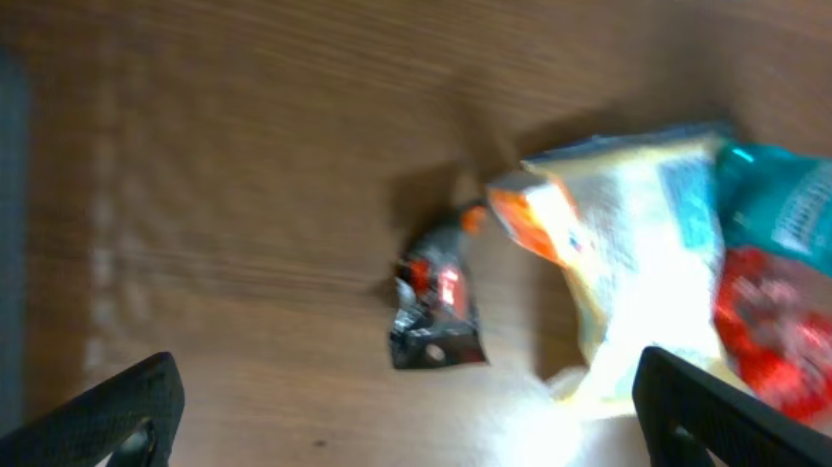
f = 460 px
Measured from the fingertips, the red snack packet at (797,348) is 369 millimetres away.
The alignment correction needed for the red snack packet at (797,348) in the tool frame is 278 millimetres to the right and 160 millimetres down.
